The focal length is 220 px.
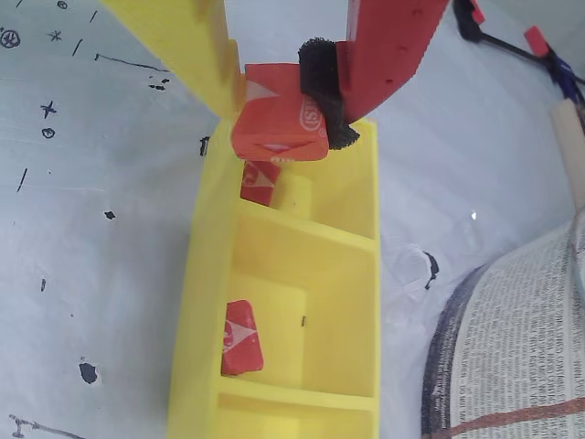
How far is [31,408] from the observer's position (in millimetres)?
116

